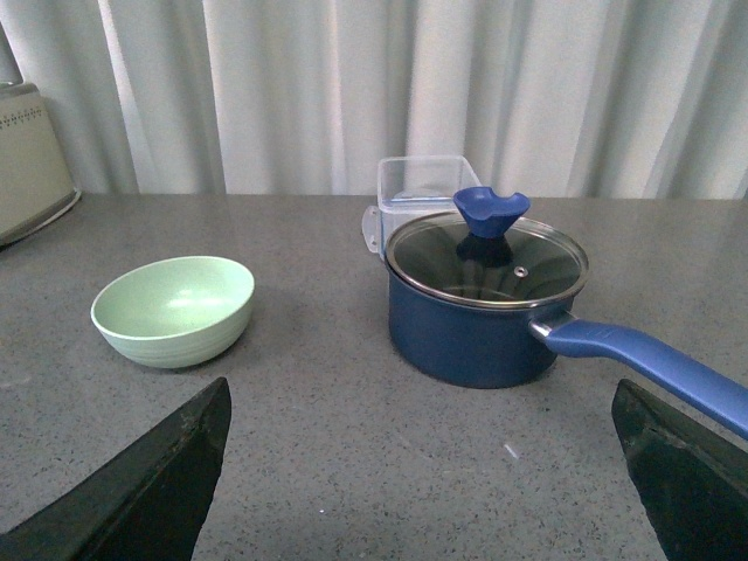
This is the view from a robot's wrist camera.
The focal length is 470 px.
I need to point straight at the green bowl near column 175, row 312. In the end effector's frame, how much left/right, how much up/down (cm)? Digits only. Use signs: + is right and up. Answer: [-20.6, -18.4]
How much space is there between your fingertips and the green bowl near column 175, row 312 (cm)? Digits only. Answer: 41.4
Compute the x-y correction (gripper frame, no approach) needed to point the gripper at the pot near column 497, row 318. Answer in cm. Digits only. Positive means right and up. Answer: [8.1, -12.1]
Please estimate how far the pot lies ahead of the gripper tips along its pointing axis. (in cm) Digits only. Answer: 20.7
